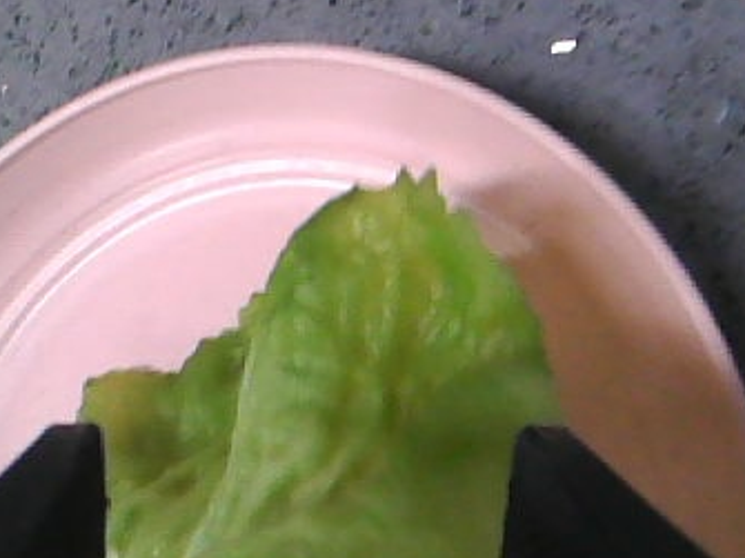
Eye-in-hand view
- Camera view: the round pink plate left or right of the gripper?
- Left.
- remaining fingertip advance to the round pink plate?
- Around 0.126 m.
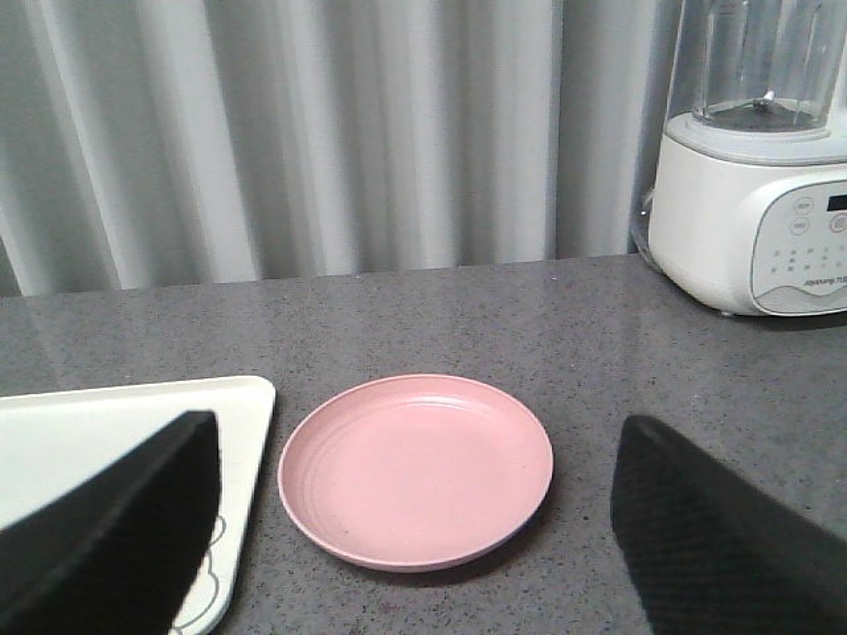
- remaining fingertip advance to the round pink plate?
- Around 0.307 m.
